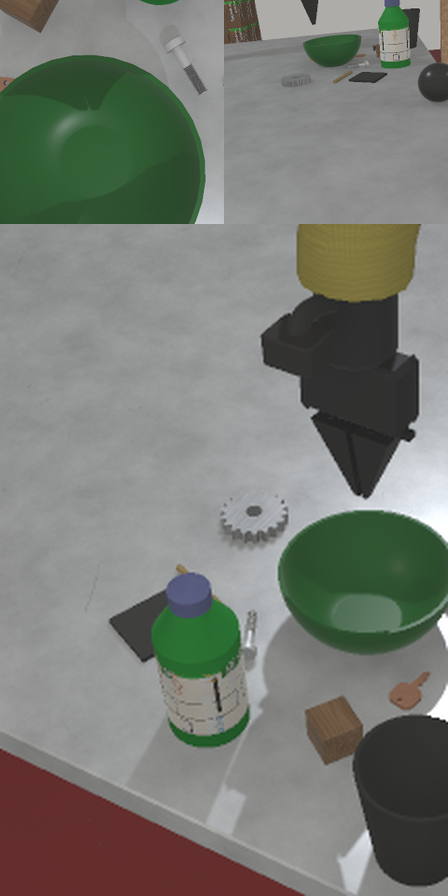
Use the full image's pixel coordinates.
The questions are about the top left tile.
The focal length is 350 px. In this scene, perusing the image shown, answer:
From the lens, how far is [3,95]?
0.200 m

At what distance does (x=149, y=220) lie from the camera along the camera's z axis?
0.228m

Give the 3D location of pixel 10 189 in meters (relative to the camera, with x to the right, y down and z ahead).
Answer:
(-0.066, 0.051, 0.228)

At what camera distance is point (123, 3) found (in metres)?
0.253

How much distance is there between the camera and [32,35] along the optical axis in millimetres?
257

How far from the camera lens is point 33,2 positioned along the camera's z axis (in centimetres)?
22.6

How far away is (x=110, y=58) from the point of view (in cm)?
19.7

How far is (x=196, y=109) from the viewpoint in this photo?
249mm

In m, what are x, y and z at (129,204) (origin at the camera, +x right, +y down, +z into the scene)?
(0.013, 0.066, 0.243)

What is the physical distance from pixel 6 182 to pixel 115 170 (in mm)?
74

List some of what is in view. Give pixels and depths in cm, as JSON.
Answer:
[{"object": "bolt", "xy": [184, 61], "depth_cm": 23.9}, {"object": "bowl", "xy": [86, 166], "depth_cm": 24.9}]

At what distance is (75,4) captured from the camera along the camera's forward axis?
25.5cm

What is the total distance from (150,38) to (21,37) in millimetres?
94
